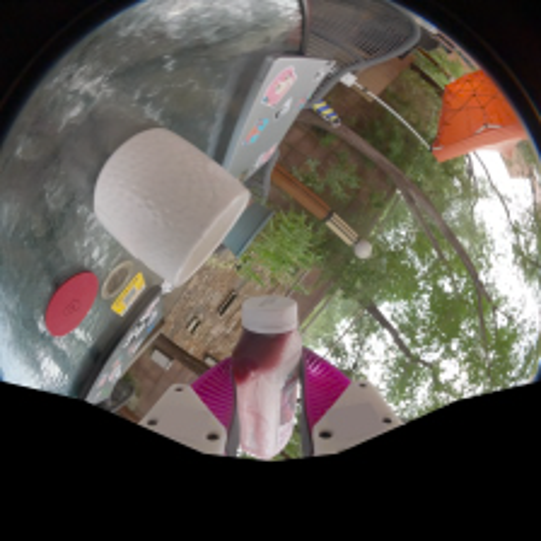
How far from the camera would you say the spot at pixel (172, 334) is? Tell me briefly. Depth: 3.28 metres.
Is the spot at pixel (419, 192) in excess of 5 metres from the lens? no
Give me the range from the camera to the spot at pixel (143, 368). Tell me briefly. I'd estimate 3.23 metres.
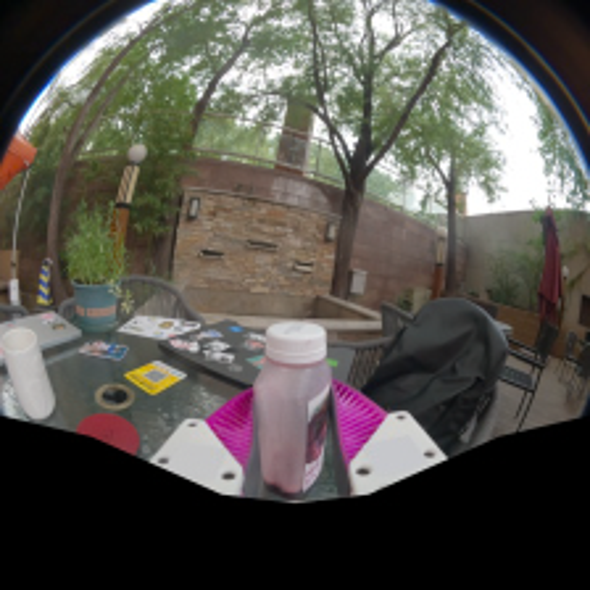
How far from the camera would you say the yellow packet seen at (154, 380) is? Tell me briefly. Depth: 0.29 metres.
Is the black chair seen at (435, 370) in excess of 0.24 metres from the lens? yes
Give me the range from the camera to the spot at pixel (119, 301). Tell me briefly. I'd estimate 0.45 metres.
